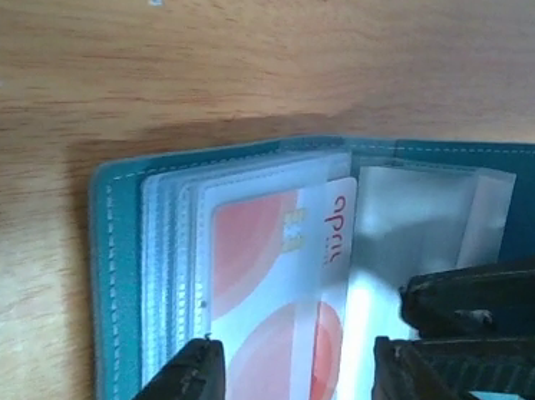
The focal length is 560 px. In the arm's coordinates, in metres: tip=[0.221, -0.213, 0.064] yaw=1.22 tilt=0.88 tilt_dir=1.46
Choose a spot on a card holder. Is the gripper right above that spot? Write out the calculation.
Card holder: pixel (154, 204)
Going straight down, the gripper lands at: (145, 286)
Error right in the image ~ 0.004 m
Error up in the image ~ 0.018 m
Image right, in the arm's axes = (cos(yaw), sin(yaw)) = (cos(1.22), sin(1.22)) = (0.344, 0.939)
Image up, in the arm's axes = (-sin(yaw), cos(yaw)) = (-0.939, 0.344)
Move = error right * image right + error up * image up = 0.004 * (0.344, 0.939) + 0.018 * (-0.939, 0.344) = (-0.016, 0.010) m
Goal = tip + move = (0.221, -0.213) + (-0.016, 0.010) = (0.205, -0.203) m
Distance to move = sqrt((-0.016)**2 + 0.010**2) = 0.019 m
Lined up (within 0.02 m)? 0.019 < 0.02, so yes
